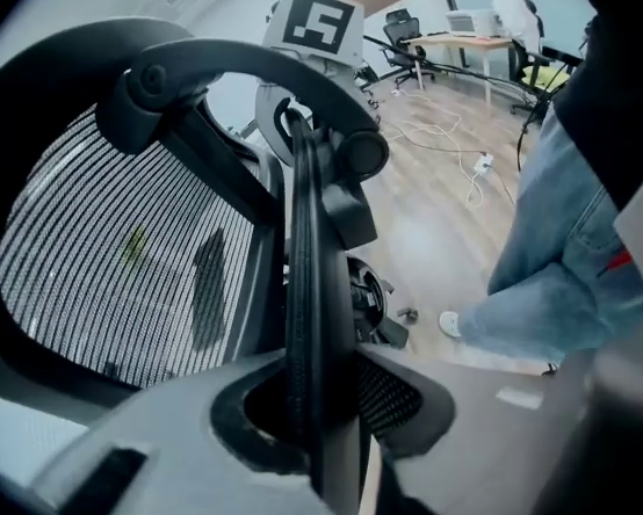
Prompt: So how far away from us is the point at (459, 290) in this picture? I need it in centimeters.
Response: 79

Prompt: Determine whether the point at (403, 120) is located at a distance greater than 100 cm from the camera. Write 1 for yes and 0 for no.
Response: 1

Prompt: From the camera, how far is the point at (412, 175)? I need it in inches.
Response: 49

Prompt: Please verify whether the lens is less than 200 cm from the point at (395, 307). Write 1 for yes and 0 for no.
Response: 1

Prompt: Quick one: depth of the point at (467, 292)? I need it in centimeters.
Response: 77

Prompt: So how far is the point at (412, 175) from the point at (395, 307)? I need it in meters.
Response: 1.05

